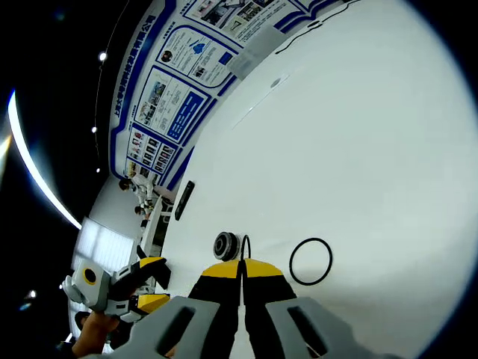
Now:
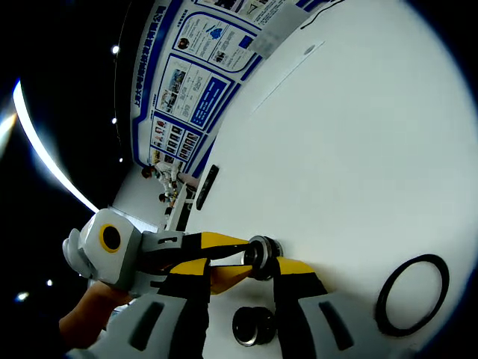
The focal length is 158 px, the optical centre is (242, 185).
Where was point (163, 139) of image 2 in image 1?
[139, 151]
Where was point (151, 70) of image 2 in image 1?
[134, 80]
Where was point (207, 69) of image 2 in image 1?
[186, 84]
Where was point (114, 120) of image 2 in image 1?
[94, 129]
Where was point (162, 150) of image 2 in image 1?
[138, 162]
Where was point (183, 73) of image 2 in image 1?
[163, 86]
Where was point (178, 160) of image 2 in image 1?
[153, 173]
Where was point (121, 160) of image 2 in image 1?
[98, 170]
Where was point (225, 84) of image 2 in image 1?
[203, 99]
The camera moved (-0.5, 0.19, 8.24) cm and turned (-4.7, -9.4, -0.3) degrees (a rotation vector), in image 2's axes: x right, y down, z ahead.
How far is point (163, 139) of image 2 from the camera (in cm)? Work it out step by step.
Same point in image 1: (139, 151)
Lens distortion: too large to triangulate
Estimated depth ≈ 297.1 cm
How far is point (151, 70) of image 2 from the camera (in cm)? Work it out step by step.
Same point in image 1: (134, 80)
Lens distortion: too large to triangulate
Estimated depth ≈ 166.3 cm
